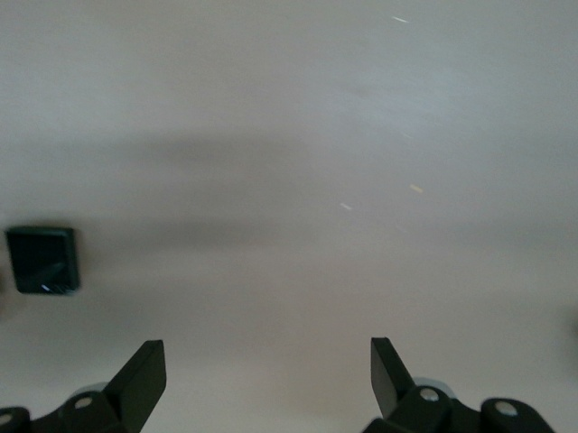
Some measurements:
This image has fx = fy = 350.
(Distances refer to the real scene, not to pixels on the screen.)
Say how far the spot at (80, 369) is from the spot at (315, 207). Round it.
about 39 centimeters
Is the separation between the spot at (224, 277) and the camera under 100 centimeters?
yes
Compare the depth of the spot at (320, 301) and the spot at (346, 13); which is closer to the camera?
the spot at (346, 13)
Along the viewing direction, how far away is the spot at (80, 369)? Round it.
about 47 centimeters
At what distance from the camera does the spot at (256, 252) appear? Round it.
about 42 centimeters
camera to the spot at (315, 207) distance pls
Round it.
about 41 centimeters
How far does the spot at (176, 110) lie from the point of view of this shot? Round it.
about 38 centimeters
